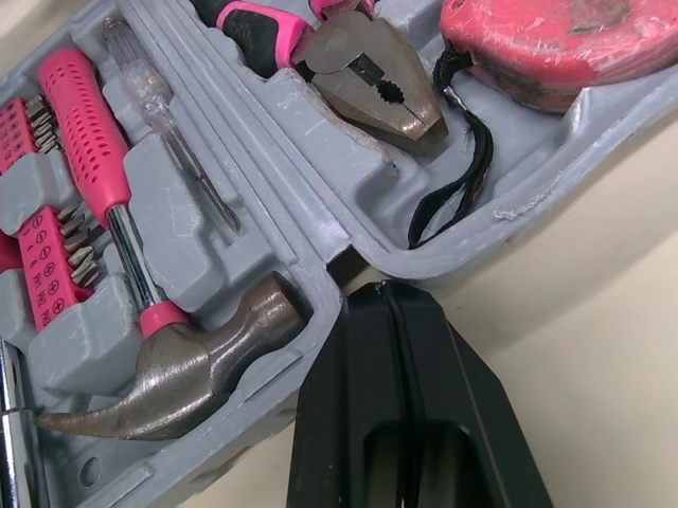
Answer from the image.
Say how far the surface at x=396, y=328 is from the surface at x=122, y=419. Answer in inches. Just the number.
2.8
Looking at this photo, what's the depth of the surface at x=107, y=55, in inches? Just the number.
7.1
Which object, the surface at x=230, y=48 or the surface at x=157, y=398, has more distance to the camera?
surface at x=230, y=48
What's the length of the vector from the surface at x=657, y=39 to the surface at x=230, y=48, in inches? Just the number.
4.6
